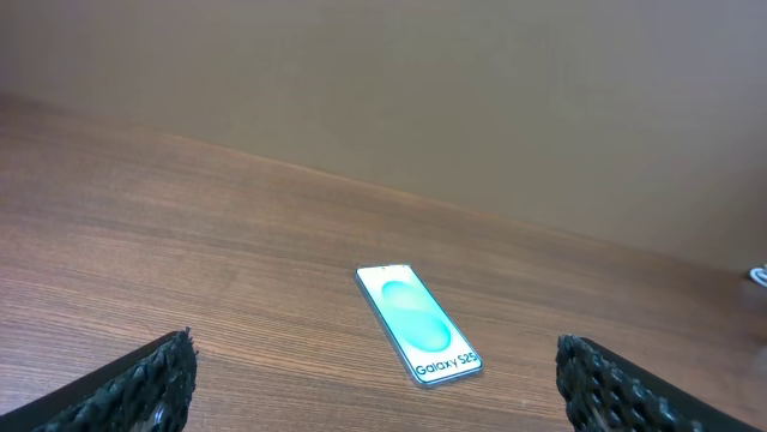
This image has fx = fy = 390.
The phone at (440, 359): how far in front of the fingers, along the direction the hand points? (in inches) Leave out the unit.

6.8

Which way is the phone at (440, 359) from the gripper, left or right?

right

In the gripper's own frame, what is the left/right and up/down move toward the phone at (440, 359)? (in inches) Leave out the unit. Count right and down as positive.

1.9, 7.1

